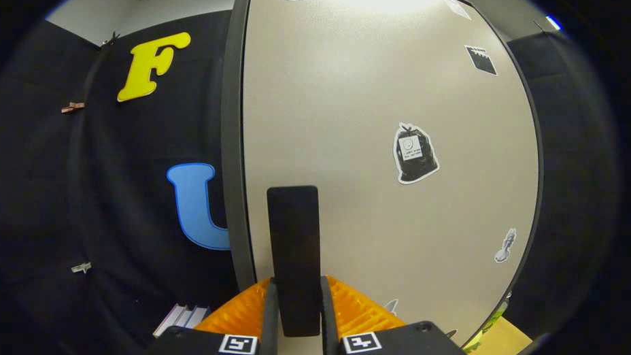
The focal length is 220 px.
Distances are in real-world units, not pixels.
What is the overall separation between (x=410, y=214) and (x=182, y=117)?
63.9cm

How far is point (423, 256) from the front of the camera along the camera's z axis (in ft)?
0.534

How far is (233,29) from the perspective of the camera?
0.452 ft

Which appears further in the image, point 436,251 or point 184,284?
point 184,284

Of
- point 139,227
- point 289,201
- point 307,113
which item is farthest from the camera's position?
point 139,227

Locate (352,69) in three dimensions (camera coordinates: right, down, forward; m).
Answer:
(0.029, -0.093, 0.148)

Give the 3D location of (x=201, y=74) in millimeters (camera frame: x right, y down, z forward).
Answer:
(-337, -363, 542)

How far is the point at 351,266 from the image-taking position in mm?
155

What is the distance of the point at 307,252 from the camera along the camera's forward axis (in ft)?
0.390

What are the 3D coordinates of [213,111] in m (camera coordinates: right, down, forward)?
(-0.287, -0.219, 0.560)

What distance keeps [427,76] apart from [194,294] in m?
0.818

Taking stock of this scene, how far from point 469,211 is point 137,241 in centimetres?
79.6

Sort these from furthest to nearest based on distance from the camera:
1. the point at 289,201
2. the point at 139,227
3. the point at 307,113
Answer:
the point at 139,227 → the point at 307,113 → the point at 289,201

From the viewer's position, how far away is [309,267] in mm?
120

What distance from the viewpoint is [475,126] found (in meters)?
0.162

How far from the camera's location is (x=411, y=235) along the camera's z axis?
159 mm

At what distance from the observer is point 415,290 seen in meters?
0.166

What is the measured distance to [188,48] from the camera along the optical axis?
51.9 cm

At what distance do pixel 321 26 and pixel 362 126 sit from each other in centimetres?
10.6

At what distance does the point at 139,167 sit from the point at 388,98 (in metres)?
0.688

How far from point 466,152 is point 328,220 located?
0.137 meters

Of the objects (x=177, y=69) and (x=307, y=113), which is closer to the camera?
(x=307, y=113)

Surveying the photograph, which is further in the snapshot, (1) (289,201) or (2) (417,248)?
(2) (417,248)
